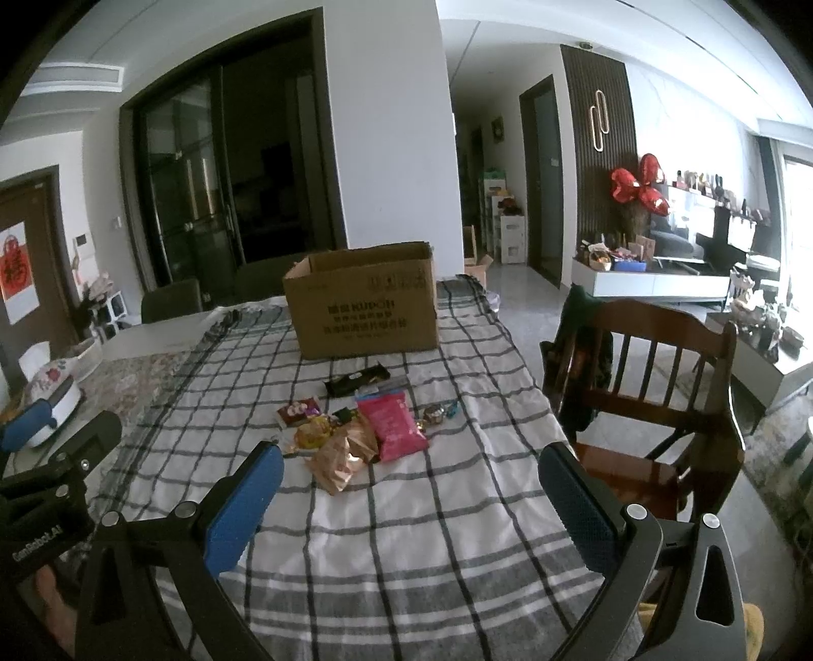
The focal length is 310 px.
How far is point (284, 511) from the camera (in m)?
0.260
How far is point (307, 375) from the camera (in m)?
0.479
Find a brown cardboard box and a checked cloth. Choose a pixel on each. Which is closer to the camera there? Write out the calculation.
Brown cardboard box: pixel (362, 301), depth ≈ 46.1 cm
Checked cloth: pixel (444, 554), depth ≈ 21.6 cm
Depths: 21.6 < 46.1
Closer: checked cloth
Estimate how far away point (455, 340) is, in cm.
52.9
